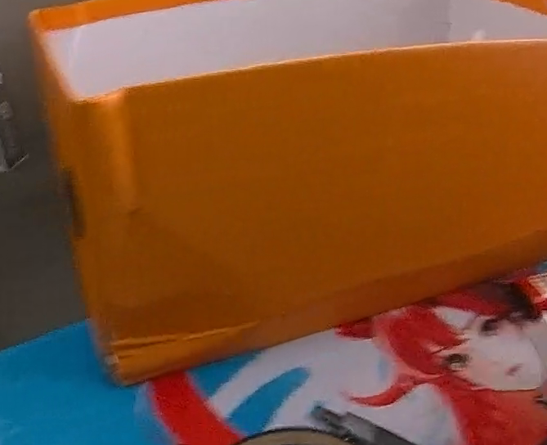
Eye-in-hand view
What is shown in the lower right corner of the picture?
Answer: It is a printed picture of an anime-style character with red hair.
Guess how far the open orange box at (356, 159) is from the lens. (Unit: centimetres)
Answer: 19.4 cm
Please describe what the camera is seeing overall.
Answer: An open-topped orange box with a white interior takes up most of the view. It rests on a blue surface printed with a red-haired anime-style character, and the background at the left is dark grey. Part of a dark object shows at the bottom edge.
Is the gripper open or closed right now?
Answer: Can't tell from this view
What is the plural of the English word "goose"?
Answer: Geese
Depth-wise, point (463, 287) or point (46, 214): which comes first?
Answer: point (463, 287)
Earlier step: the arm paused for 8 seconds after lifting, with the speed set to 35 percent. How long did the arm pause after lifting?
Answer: 8 seconds
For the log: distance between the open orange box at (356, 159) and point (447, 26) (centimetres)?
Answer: 27.8 cm
